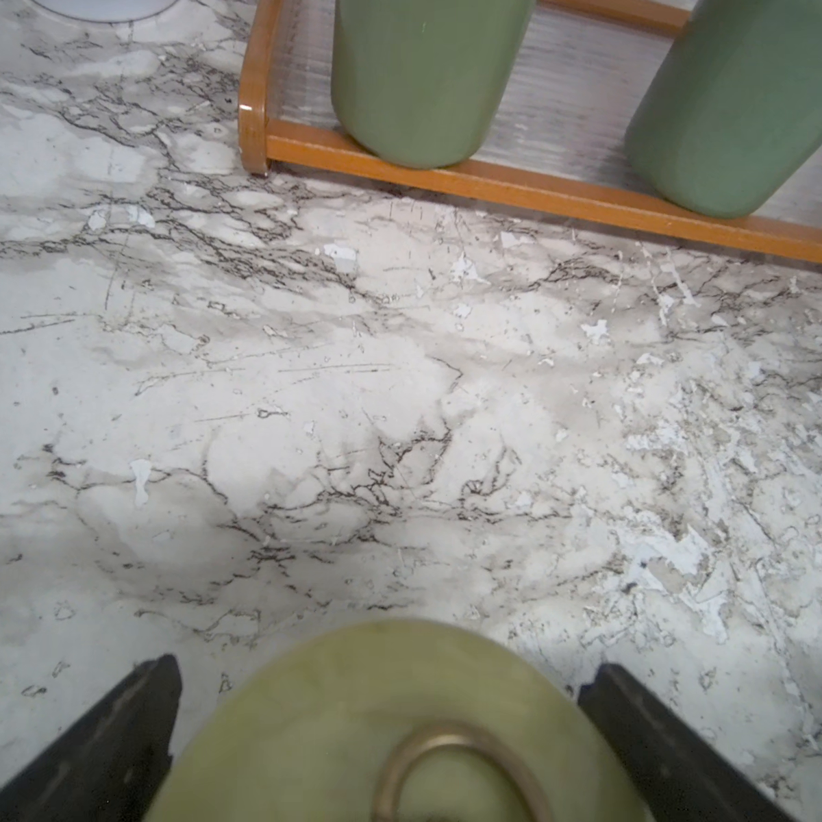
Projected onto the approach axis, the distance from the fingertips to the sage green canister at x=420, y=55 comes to 138 millimetres.
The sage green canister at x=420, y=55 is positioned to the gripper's right.
